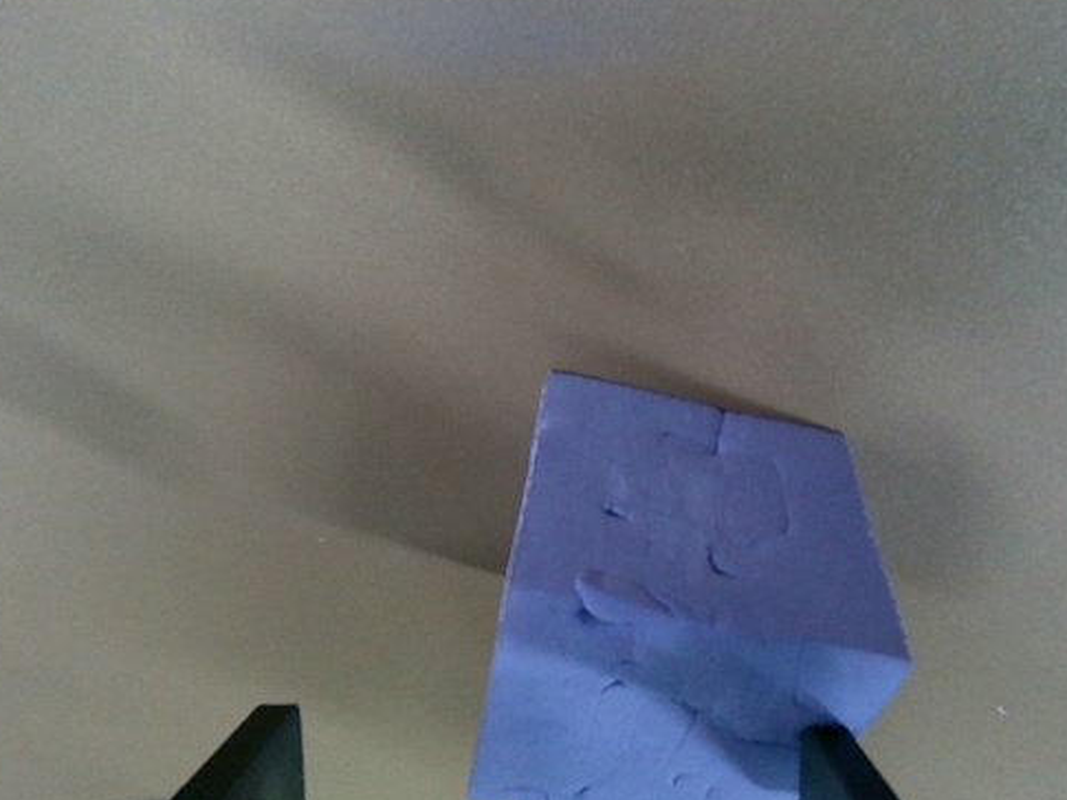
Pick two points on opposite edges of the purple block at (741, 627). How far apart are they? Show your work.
Actual size ~ 6.1 cm
Endpoints: (506, 585), (906, 657)
Size in pixels = sqrt((906 - 506)**2 + (657 - 585)**2) = 406 px
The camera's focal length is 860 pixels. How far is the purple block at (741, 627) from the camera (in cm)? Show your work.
Distance from the camera = focal length * actual size / size in pixels = 860 * 6.1 / 406 = 12.9 cm
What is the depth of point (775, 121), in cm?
14.0
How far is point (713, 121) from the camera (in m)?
0.141
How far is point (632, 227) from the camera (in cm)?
15.3
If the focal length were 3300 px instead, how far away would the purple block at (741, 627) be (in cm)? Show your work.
Distance from the camera = focal length * actual size / size in pixels = 3300 * 6.1 / 406 = 49.6 cm
